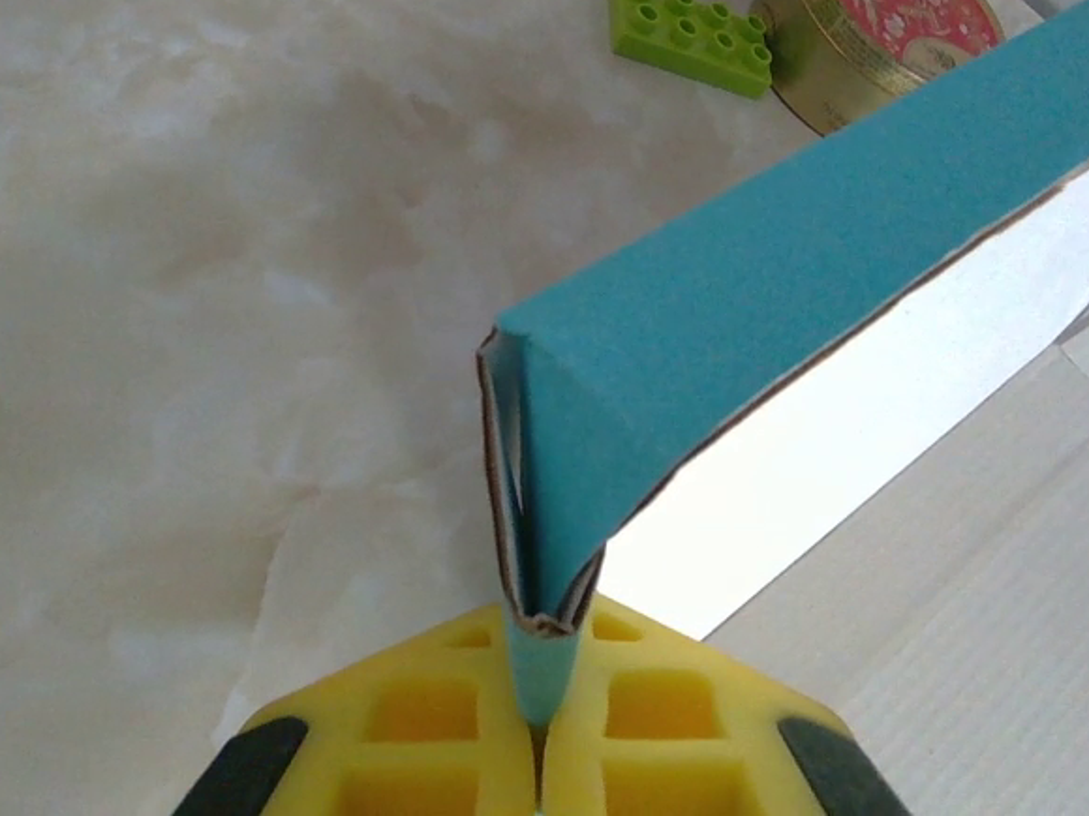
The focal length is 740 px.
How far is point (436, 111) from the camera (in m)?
0.224
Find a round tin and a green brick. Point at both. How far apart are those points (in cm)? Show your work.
Round tin: at (894, 10), depth ~ 27.5 cm
Green brick: at (688, 32), depth ~ 26.9 cm
Difference across the image ~ 8.0 cm
Depth difference = 27.5 - 26.9 = 0.6 cm
Total distance = sqrt(difference across the image**2 + depth difference**2) = sqrt(8.0**2 + 0.6**2) = 8.0 cm
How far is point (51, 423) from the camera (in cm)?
15.2
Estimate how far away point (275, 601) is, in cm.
15.4
